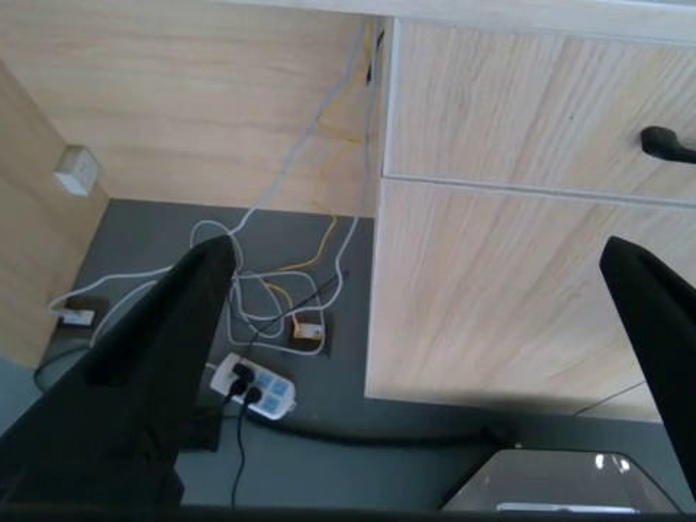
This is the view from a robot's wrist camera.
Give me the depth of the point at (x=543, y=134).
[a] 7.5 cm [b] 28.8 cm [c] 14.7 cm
b
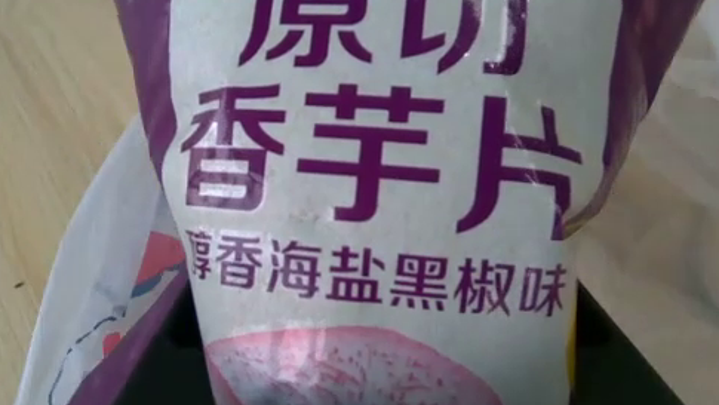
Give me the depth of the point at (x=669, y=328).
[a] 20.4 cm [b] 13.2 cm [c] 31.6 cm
a
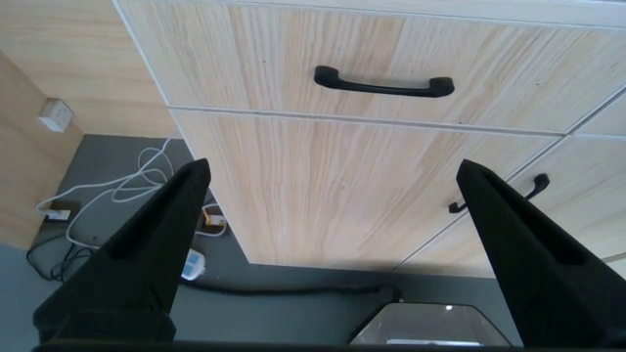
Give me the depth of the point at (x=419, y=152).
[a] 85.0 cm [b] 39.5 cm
b
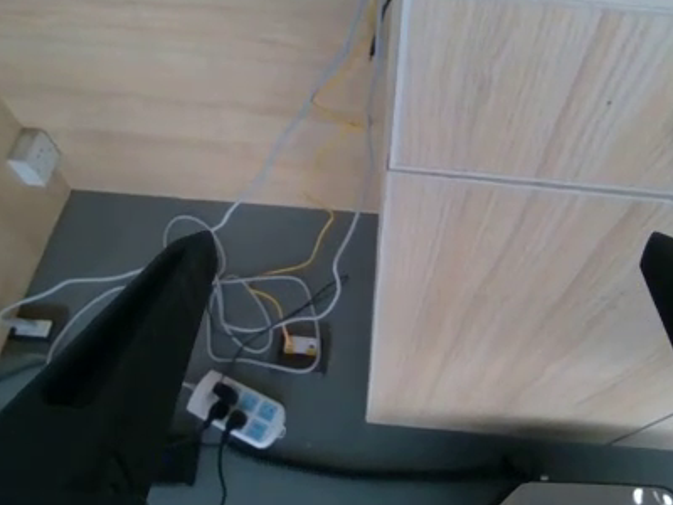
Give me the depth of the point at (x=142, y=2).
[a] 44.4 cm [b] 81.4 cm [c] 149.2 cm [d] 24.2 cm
b
